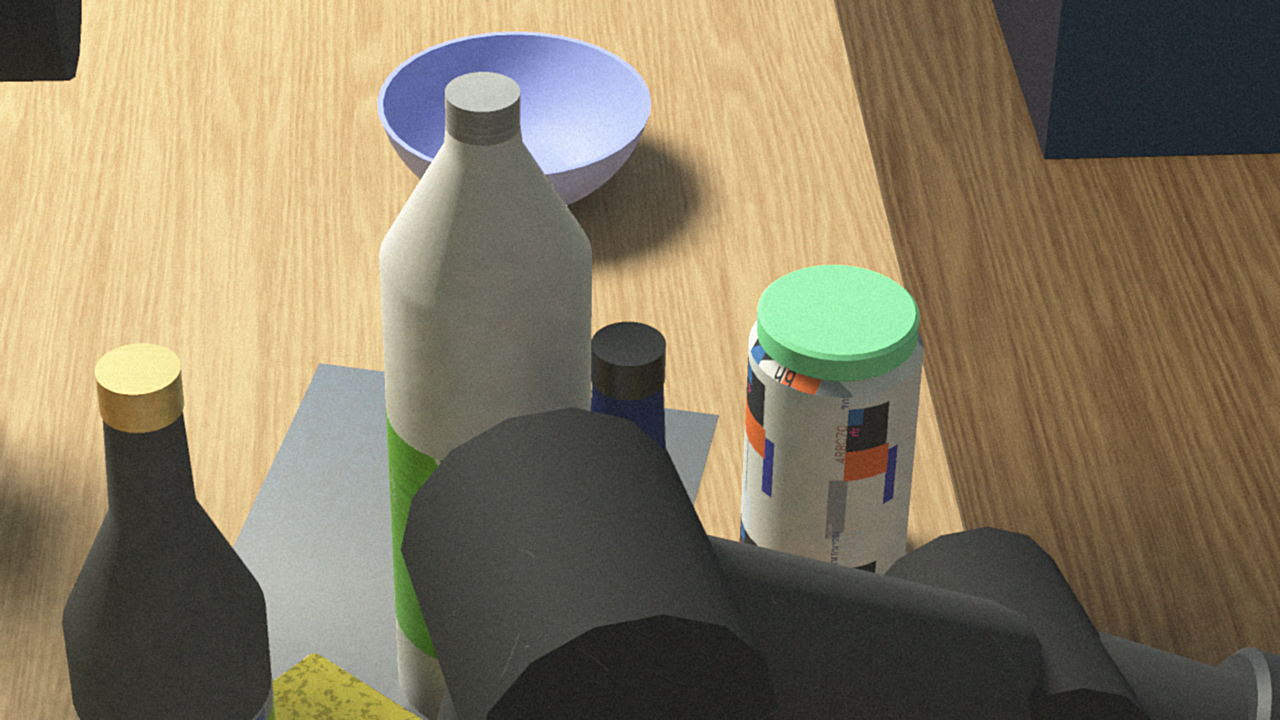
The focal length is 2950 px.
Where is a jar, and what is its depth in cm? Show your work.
Position in the image: (832, 417)
Opposite edges: (746, 409), (916, 424)
Size in pixels = sqrt((916 - 746)**2 + (424 - 409)**2) = 171 px
Real size ~ 7.8 cm
Depth = focal length * real size / size in pixels = 2950 * 7.8 / 171 = 134.6 cm
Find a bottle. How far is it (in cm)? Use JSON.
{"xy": [161, 572], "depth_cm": 106.9}
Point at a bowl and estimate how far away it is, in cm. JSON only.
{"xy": [556, 101], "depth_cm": 171.8}
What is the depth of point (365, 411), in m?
1.512
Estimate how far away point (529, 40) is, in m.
1.715
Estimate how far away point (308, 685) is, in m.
1.310
